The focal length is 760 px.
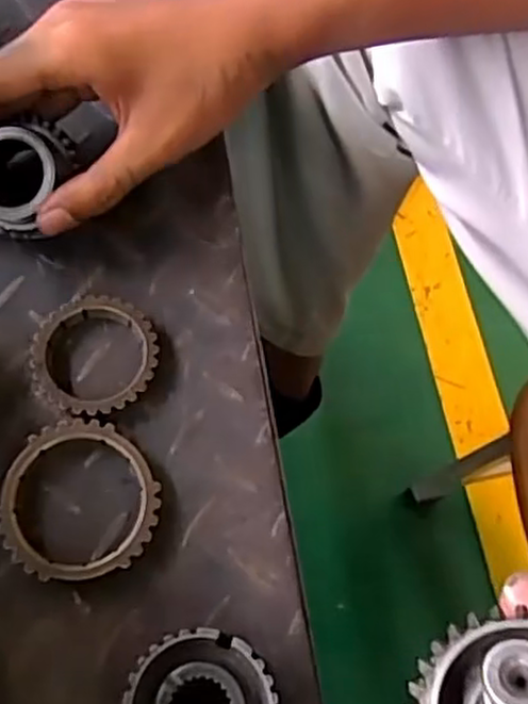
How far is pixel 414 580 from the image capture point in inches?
39.56

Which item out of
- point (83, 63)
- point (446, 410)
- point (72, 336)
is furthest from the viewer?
point (446, 410)

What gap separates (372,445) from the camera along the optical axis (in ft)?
3.407

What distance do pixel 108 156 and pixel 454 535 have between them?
0.838 meters

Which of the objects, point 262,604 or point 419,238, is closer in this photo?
point 262,604

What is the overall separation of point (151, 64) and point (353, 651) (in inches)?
32.29

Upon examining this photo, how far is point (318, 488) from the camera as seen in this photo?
40.27 inches

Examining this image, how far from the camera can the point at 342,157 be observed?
1.743ft

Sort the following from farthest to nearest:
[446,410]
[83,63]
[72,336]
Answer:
1. [446,410]
2. [72,336]
3. [83,63]

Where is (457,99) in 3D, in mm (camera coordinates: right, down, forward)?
(110, -145, 441)

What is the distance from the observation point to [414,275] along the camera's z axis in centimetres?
117.1

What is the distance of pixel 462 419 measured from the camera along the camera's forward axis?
3.611ft

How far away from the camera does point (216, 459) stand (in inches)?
13.11

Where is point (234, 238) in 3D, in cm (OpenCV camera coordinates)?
(-1.5, -5.6, 37.1)

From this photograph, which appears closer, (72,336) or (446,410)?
(72,336)

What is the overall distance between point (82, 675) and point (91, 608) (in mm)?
25

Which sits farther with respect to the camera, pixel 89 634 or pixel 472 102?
pixel 472 102

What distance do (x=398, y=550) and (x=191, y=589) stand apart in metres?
0.749

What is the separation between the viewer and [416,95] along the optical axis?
455 mm

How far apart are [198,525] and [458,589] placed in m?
0.768

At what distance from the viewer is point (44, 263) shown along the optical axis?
14.18 inches

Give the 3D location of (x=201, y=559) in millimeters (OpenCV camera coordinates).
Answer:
(-27, 87, 319)

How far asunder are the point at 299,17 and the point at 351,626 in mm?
809
